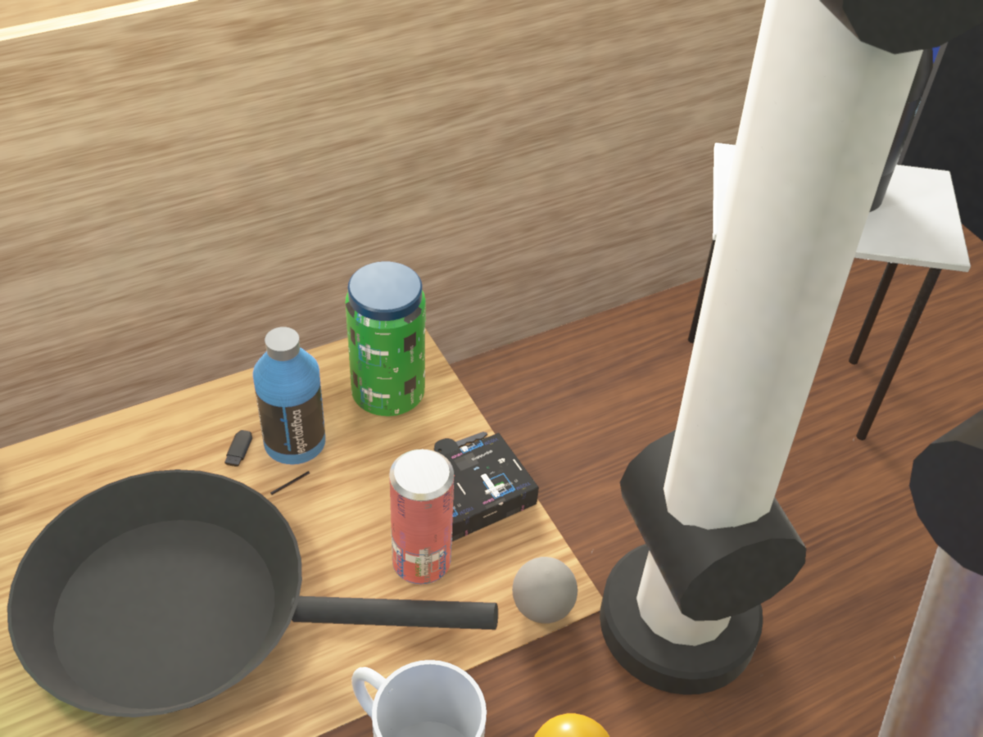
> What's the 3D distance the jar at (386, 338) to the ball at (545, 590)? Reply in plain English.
Straight-line distance, the jar at (386, 338) to the ball at (545, 590): 27.7 centimeters.
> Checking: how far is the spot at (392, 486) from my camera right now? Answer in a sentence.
The camera's distance to the spot at (392, 486) comes out to 93.1 centimeters.
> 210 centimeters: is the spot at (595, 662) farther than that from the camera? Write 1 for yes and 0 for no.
0
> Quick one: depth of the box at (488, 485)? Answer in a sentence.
The depth of the box at (488, 485) is 106.3 centimeters.
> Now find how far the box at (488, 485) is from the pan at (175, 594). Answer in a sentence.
The distance of the pan at (175, 594) from the box at (488, 485) is about 29.5 centimeters.
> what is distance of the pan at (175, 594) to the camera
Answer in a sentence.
The pan at (175, 594) lies at roughly 99.6 centimeters from the camera.
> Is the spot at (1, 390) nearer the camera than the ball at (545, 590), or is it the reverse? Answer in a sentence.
Between the spot at (1, 390) and the ball at (545, 590), the one that comes first in depth is the ball at (545, 590).
